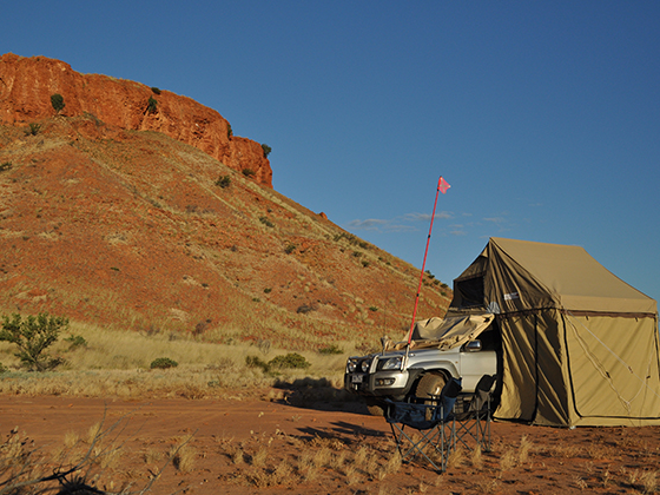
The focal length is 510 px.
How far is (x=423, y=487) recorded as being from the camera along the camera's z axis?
541 centimetres

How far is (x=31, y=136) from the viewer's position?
53513 millimetres

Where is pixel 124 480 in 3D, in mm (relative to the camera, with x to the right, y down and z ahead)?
(-2263, 2562, 5638)

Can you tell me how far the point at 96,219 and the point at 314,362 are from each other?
27.8 m

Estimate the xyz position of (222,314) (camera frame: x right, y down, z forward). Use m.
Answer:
(-7.96, 4.92, 37.87)

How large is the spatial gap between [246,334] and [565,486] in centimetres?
3087

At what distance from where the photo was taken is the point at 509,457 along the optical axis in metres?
6.52

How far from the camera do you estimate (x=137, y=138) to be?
205 ft

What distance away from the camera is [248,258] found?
4781cm

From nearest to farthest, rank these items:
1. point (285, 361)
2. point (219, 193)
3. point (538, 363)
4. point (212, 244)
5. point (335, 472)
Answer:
point (335, 472) → point (538, 363) → point (285, 361) → point (212, 244) → point (219, 193)

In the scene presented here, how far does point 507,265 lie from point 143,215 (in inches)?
1593

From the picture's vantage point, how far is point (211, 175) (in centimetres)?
6334

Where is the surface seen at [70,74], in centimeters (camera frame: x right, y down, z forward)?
(-3099, -2058, 6108)

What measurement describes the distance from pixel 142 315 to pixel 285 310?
11.6 metres

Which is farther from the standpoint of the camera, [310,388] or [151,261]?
[151,261]

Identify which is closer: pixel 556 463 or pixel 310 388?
pixel 556 463

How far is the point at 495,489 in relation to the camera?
17.7 feet

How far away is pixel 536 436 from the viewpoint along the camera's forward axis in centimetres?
886

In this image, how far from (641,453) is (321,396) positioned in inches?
314

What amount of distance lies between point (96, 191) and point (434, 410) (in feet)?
150

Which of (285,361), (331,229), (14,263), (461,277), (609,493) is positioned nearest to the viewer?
(609,493)

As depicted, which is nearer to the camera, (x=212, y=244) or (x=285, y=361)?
(x=285, y=361)

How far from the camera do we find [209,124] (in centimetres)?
7686
